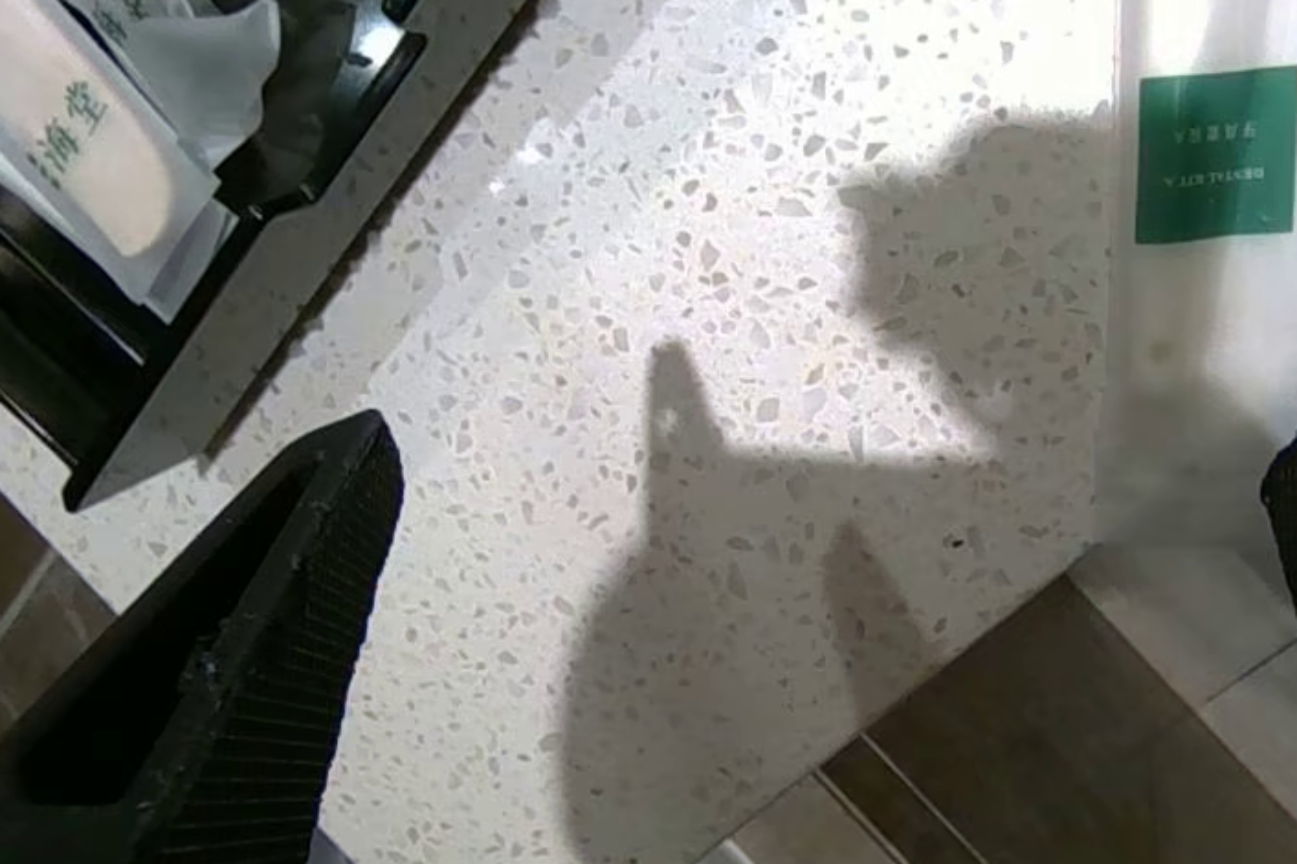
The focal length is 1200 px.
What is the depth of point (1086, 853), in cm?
75.6
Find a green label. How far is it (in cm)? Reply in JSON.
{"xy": [1213, 162], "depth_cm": 20.7}
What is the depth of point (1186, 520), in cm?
23.1
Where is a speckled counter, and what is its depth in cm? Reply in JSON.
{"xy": [701, 310], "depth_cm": 25.0}
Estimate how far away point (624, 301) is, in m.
0.26
